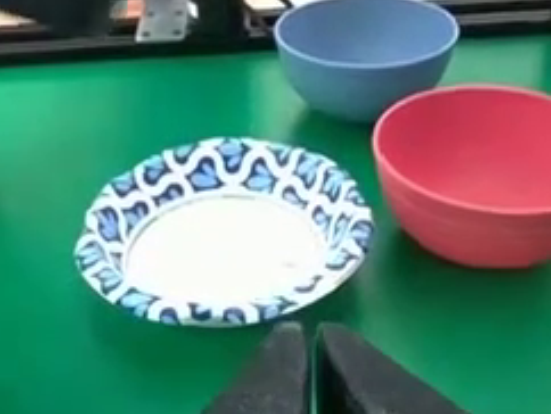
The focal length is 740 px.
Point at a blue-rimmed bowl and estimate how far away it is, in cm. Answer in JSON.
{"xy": [228, 228], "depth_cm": 50.5}
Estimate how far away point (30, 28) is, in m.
0.800
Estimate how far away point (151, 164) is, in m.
0.514
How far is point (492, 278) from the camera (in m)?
0.464
